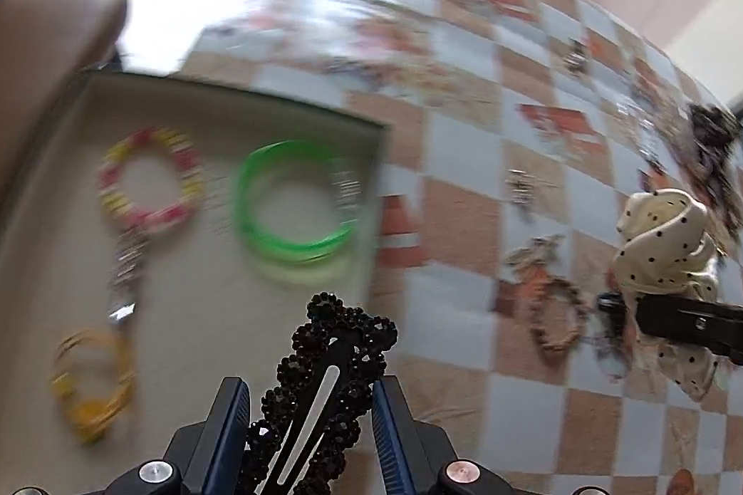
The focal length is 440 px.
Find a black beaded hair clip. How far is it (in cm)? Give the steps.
Location: (335, 366)
Endpoints: (262, 405), (350, 445)
Apparent span = √((350 - 262)² + (445 - 405)²) = 97 px
Actual span ≈ 2.7 cm
Depth = focal length × actual span / apparent span = 440 × 2.7 / 97 = 12.2 cm
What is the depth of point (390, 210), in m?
0.287
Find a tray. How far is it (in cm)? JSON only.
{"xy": [216, 311], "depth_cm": 24.2}
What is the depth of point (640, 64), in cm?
41.4
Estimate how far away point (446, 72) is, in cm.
33.9
